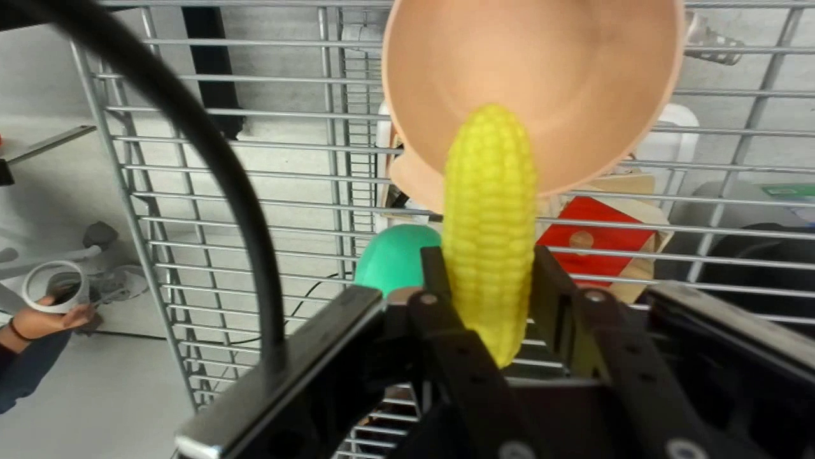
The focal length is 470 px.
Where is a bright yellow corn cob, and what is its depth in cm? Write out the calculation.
Pixel: (489, 224)
Edges: (442, 234), (533, 238)
Size in pixels = sqrt((533 - 442)^2 + (238 - 234)^2) = 91 px
Actual size ≈ 3.0 cm
Depth = focal length * actual size / size in pixels = 470 * 3.0 / 91 = 15.5 cm
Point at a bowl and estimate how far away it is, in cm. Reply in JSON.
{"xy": [572, 108], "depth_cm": 24.3}
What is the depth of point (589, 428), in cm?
8.4
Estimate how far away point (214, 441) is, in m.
0.077
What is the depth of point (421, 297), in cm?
12.6
